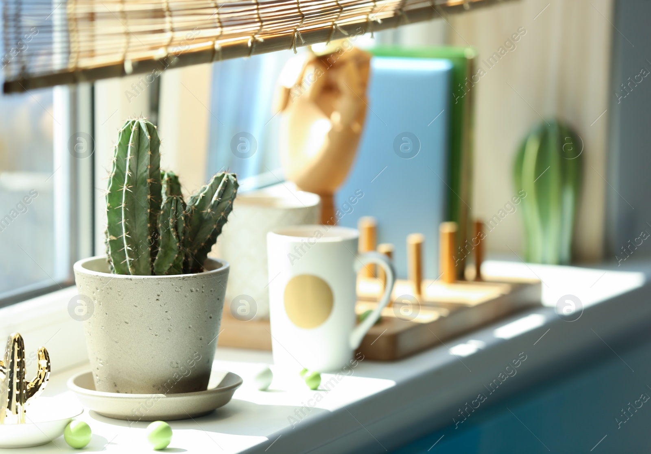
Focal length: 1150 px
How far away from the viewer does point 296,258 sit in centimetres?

93.1

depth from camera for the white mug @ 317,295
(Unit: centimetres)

93.7

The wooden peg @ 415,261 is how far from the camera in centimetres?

115.1

